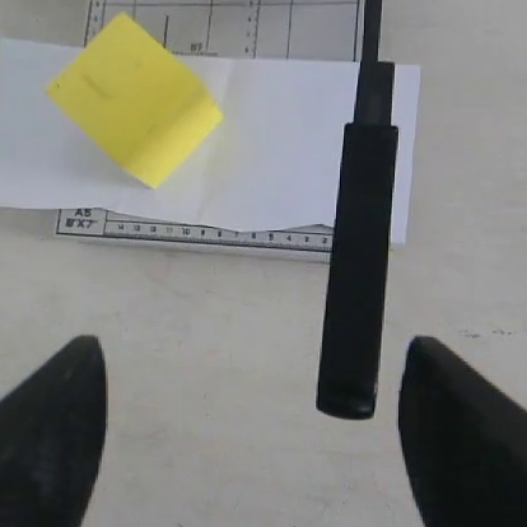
the paper located at (147, 108) offset above or below gripper aim (wrist camera)	0.5 inches up
the paper located at (147, 108) sideways distance from gripper	2.1 inches left
forward distance from the jaw tips along the gripper's axis to the paper located at (147, 108)	8.7 inches
